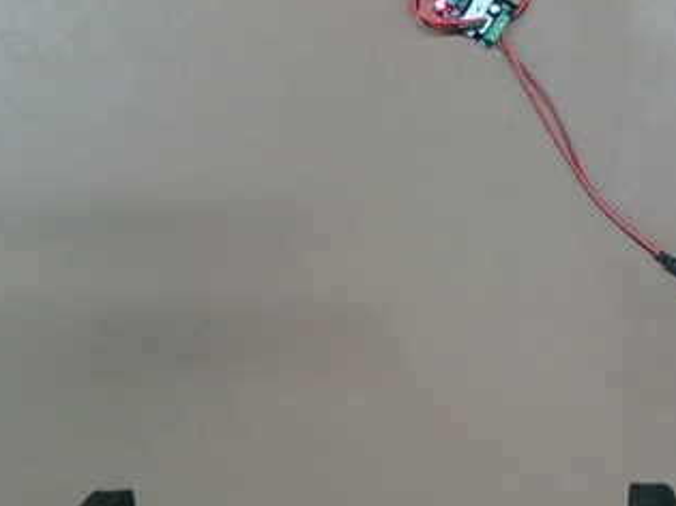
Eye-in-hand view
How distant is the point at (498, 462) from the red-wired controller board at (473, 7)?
approx. 13.0 in
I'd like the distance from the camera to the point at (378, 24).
approx. 22.4 in
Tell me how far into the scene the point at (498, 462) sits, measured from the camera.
approx. 24.3 in
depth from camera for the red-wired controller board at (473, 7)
approx. 21.5 in
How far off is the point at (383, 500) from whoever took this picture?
approx. 25.0 in
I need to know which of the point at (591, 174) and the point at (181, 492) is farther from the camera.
the point at (181, 492)
